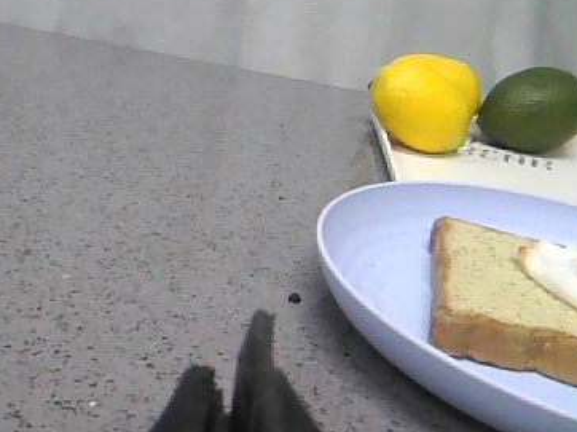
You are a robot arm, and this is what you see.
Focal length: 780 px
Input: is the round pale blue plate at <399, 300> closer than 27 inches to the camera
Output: Yes.
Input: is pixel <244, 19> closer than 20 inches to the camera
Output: No.
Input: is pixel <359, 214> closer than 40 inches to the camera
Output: Yes.
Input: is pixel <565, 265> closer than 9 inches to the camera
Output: No.
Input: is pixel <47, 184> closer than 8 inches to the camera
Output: No.
